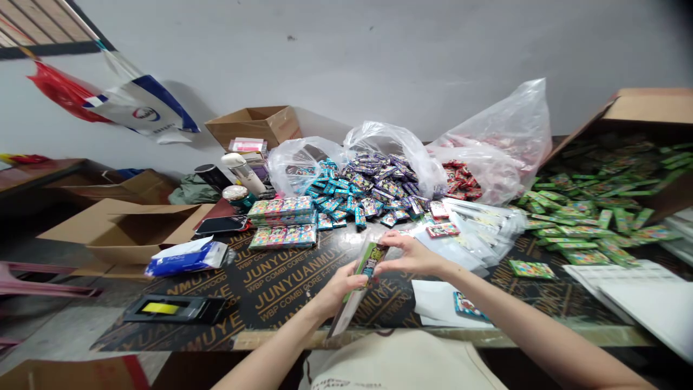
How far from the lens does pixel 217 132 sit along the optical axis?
0.73 metres

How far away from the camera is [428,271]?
259mm

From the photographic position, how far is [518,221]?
528 millimetres

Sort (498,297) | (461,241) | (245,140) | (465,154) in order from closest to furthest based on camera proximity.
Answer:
(498,297), (461,241), (465,154), (245,140)

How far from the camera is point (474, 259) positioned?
45.9 centimetres

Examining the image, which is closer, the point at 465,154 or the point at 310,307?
the point at 310,307

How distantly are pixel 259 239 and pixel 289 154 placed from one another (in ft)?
1.27

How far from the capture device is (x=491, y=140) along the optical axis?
0.72 meters

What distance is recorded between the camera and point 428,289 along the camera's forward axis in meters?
0.40

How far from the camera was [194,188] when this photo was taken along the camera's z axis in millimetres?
1265

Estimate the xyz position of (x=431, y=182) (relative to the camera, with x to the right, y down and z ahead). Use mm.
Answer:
(281, -50, 592)

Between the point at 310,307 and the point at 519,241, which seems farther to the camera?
the point at 519,241

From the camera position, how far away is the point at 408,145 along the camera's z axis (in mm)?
622

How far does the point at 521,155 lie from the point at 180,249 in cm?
118.9

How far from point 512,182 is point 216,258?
0.95m

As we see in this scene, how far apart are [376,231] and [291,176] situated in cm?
38.4

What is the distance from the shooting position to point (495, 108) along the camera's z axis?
2.137 feet

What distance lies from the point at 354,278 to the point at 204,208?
3.538 feet

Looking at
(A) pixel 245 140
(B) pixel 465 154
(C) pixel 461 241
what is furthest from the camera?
(A) pixel 245 140

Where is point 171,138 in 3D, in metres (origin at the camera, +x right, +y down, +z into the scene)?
(-1.187, -0.486, 1.123)

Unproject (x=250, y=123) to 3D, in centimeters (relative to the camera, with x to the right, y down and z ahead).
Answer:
(-40.9, -38.0, 69.3)

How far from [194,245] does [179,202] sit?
1175 mm
